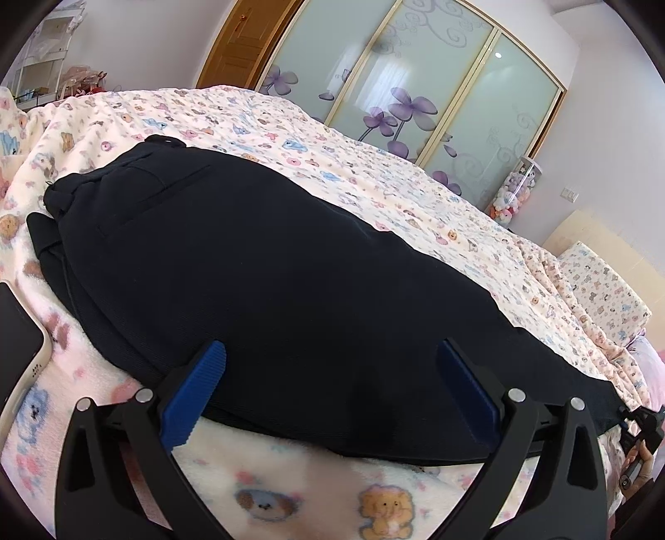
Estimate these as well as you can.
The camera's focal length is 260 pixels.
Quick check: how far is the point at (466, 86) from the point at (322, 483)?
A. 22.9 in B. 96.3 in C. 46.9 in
B
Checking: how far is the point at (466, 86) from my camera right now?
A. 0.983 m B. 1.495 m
B
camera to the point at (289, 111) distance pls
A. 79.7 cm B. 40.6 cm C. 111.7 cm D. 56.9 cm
A
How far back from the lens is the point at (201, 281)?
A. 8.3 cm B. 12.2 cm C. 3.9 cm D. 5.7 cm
B
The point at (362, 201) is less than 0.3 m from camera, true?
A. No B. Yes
A
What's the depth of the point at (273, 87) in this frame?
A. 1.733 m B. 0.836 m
A
